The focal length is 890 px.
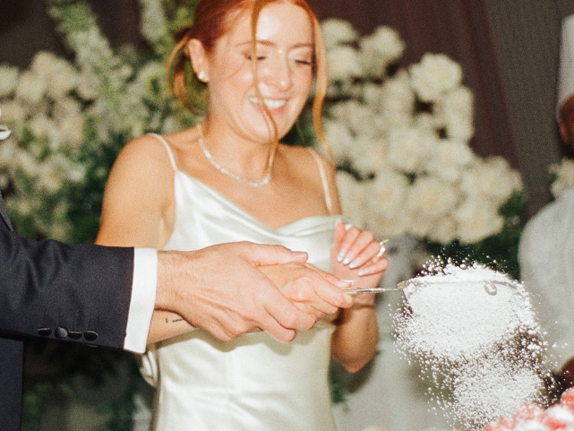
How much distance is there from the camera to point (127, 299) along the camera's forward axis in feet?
3.57

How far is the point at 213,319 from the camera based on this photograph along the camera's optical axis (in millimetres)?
1175

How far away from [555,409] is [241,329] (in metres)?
0.40

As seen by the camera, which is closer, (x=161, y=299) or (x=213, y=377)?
(x=161, y=299)

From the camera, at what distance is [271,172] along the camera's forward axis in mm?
1975

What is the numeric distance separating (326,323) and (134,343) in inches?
32.7

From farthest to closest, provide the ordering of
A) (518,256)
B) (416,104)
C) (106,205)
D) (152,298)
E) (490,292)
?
(416,104) → (518,256) → (106,205) → (490,292) → (152,298)

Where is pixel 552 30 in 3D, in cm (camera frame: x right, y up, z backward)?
(117, 82, -390)

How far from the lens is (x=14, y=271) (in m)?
1.06

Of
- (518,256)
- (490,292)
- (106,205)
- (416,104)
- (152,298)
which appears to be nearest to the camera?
(152,298)

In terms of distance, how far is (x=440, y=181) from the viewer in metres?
2.46

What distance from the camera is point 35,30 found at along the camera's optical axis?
6.82 metres

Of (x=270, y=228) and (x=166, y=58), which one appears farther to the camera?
(x=166, y=58)

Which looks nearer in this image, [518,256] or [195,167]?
[195,167]

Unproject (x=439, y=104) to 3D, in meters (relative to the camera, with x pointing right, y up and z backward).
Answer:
(0.46, 0.34, -2.72)

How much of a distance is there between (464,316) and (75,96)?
79.3 inches

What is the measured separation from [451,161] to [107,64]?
1086 mm

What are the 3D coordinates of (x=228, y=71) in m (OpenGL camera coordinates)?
(-0.12, 0.30, -1.83)

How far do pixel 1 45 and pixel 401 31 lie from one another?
3.22 m

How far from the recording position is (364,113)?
8.90ft

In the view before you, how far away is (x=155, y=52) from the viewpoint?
2.74 meters

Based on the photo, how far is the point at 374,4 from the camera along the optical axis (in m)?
5.32

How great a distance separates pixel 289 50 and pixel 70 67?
1255 millimetres
